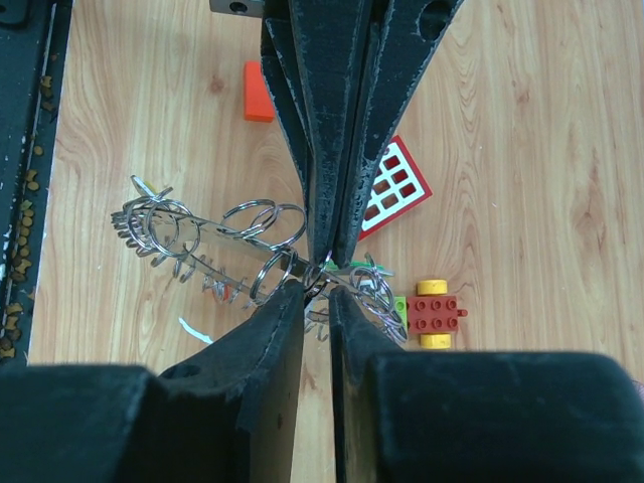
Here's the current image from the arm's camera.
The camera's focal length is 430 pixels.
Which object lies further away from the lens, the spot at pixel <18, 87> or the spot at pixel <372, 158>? spot at pixel <18, 87>
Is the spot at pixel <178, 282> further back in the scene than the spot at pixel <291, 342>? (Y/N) Y.
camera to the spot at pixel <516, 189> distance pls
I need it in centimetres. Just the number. 47
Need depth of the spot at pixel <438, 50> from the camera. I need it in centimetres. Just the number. 47
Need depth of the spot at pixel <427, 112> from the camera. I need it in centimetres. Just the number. 45
